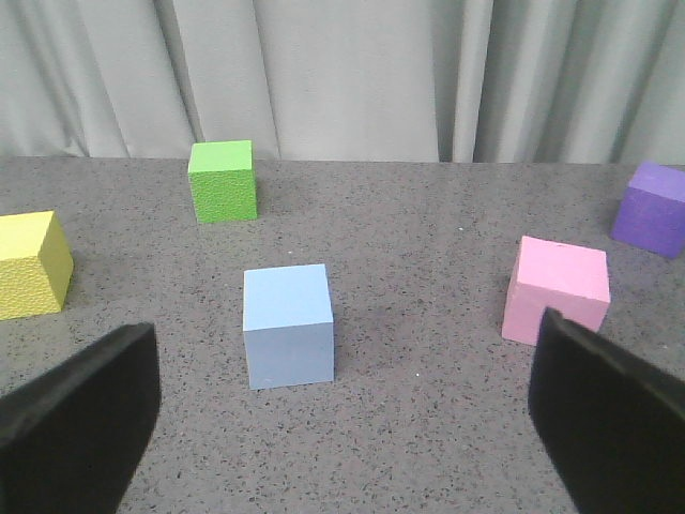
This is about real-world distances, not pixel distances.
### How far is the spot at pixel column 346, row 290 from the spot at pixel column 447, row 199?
18.6cm

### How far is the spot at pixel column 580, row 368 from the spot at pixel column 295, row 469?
28.2cm

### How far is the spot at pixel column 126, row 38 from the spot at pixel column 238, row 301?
31.8cm

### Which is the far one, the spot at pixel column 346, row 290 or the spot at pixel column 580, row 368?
the spot at pixel column 346, row 290

